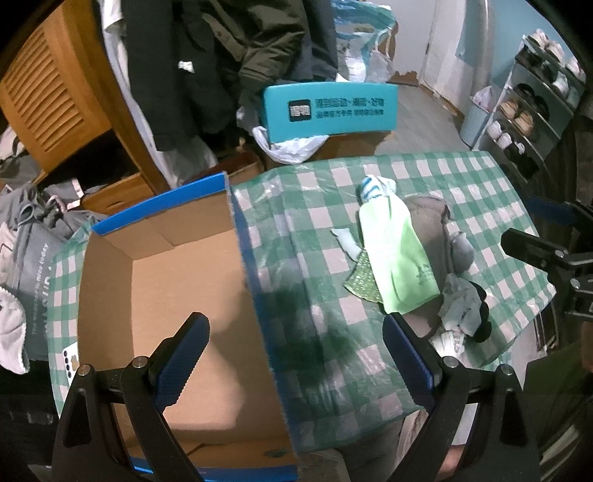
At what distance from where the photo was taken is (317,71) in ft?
1.35

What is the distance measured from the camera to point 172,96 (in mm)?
367

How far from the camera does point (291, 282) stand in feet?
0.93

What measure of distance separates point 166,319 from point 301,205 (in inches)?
10.16

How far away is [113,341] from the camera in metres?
0.21

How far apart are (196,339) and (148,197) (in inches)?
32.31

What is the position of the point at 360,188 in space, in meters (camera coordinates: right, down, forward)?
(0.108, -0.101, 0.357)

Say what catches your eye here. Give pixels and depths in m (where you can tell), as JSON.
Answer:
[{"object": "open cardboard box", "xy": [174, 296], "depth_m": 0.290}, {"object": "shoe rack", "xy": [534, 107]}, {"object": "green-checked tablecloth", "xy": [296, 229], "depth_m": 0.310}]

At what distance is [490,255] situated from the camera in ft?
1.01

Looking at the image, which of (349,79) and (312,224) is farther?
(349,79)

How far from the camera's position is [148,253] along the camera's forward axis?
31.2cm

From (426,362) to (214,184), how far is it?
0.832ft

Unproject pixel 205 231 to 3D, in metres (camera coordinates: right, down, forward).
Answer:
(-0.131, -0.027, 0.315)

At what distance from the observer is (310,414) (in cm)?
21.3

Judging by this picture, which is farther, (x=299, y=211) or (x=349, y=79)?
(x=349, y=79)

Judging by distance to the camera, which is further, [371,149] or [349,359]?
[371,149]

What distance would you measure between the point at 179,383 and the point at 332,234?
0.28 m

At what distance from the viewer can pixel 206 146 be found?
0.71 metres
